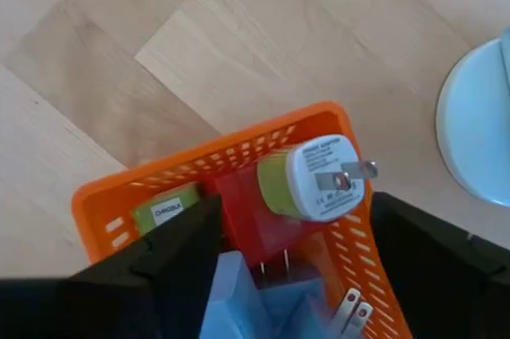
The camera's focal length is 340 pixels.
Operator: In order to align with the orange bin at column 110, row 210, should the arm translate left or right?
Robot: left
Operator: Which way, up or down in the wrist camera picture, should the jaws move so they point straight at the orange bin at column 110, row 210?
Robot: down
